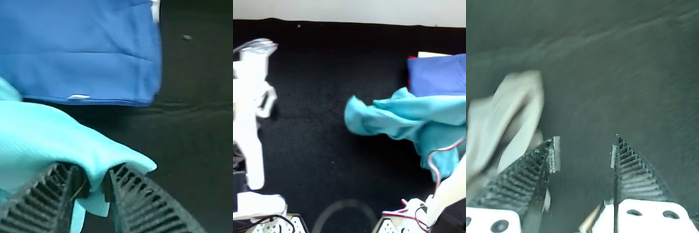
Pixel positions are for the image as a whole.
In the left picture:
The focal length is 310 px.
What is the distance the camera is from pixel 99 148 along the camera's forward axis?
129 mm

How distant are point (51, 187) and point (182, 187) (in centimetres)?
29.3

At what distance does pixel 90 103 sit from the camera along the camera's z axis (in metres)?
0.309

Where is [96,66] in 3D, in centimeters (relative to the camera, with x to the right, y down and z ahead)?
(-2.0, -5.0, 31.0)

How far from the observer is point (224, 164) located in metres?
0.401

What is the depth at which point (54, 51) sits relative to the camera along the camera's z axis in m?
0.296

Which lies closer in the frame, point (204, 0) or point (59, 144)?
point (59, 144)

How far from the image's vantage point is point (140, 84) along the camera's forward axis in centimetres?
32.3

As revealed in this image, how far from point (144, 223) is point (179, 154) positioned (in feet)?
0.984

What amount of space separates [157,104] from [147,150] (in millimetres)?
60

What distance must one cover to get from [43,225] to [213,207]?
33.5cm

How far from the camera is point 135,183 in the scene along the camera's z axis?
0.361 feet

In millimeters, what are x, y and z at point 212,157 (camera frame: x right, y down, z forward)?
(121, 52, 397)

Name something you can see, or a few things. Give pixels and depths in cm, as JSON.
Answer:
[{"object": "teal shirt", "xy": [21, 143], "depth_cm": 13.0}]

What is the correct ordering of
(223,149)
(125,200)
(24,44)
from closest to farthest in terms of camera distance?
(125,200) < (24,44) < (223,149)

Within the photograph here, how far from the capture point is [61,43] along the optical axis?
0.981 ft

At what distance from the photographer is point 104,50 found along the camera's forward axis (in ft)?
1.024

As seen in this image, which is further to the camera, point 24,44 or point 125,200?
point 24,44
